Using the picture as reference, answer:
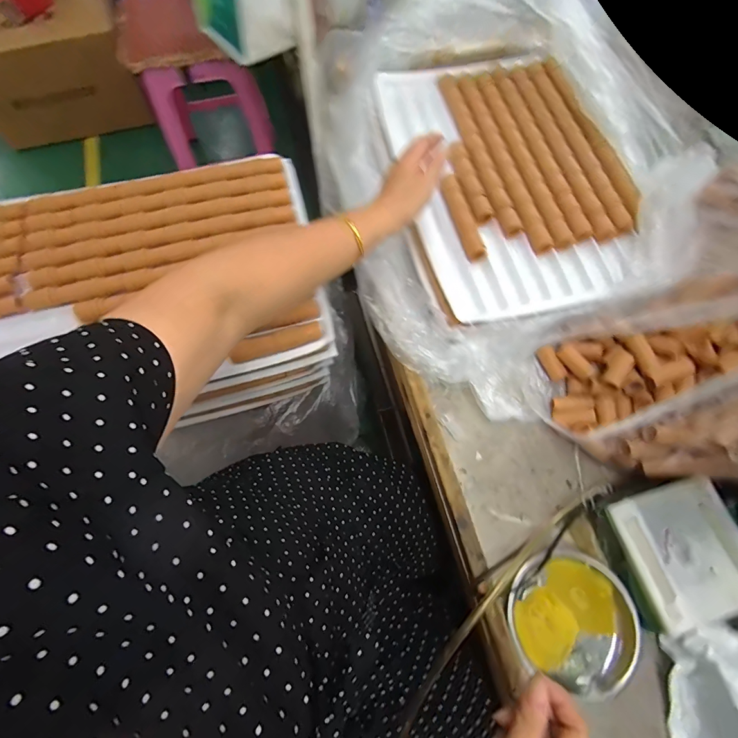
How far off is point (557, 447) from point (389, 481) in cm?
22.6

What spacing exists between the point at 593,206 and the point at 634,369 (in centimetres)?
22.7

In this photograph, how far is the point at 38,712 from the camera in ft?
0.424

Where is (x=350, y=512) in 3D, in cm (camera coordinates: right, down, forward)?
(-2.4, 18.9, 49.6)

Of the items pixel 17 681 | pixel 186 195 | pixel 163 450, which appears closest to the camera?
pixel 17 681

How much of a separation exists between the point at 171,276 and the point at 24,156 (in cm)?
204.5

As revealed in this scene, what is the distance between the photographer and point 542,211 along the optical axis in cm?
49.8

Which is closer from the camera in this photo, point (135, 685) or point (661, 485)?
point (135, 685)

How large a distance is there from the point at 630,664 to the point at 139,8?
1.647 meters

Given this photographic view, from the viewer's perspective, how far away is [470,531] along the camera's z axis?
41.2cm

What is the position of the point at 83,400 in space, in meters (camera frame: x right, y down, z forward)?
(-0.138, 0.015, 0.181)

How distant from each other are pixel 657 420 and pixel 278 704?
446 mm

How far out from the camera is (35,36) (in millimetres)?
1246

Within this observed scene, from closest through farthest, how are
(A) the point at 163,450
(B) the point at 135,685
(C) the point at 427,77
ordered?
(B) the point at 135,685, (C) the point at 427,77, (A) the point at 163,450

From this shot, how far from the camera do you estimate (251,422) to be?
680 mm

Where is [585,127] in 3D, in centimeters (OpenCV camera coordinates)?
(31.7, -35.3, 54.7)

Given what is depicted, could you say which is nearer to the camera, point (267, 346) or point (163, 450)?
point (267, 346)

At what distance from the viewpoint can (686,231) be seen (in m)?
0.451

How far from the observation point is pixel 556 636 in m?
0.392

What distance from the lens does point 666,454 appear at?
1.376ft

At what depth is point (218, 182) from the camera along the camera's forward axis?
52.8 centimetres

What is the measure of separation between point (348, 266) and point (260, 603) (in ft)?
1.058

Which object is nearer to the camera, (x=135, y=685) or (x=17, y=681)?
(x=17, y=681)
